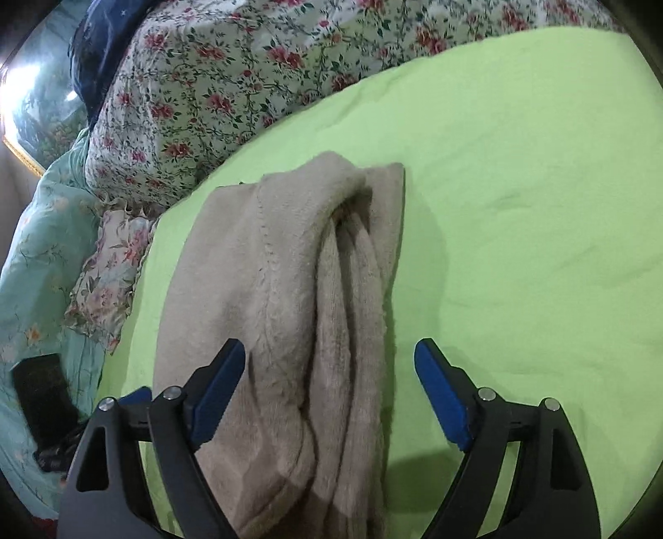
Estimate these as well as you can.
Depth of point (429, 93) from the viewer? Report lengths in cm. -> 19.3 centimetres
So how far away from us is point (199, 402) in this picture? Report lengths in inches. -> 2.7 inches
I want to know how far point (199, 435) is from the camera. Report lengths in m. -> 0.061 metres
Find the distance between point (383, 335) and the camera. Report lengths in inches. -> 5.0 inches
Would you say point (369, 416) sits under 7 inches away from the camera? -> yep
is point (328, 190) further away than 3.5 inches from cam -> yep
